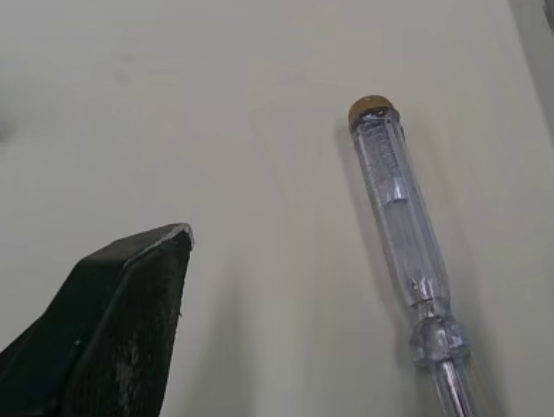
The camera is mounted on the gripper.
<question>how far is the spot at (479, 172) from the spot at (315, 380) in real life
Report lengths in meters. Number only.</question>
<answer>0.068</answer>
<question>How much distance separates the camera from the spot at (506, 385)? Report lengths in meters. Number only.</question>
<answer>0.116</answer>
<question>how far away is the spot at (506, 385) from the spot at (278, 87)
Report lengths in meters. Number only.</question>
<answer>0.095</answer>
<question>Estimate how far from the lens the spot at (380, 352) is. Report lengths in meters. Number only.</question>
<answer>0.121</answer>
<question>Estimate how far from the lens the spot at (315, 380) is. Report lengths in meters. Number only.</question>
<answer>0.119</answer>
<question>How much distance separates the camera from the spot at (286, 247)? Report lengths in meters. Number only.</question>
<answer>0.134</answer>
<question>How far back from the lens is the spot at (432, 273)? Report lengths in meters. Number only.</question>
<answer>0.129</answer>
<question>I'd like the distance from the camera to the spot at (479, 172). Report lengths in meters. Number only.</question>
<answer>0.141</answer>
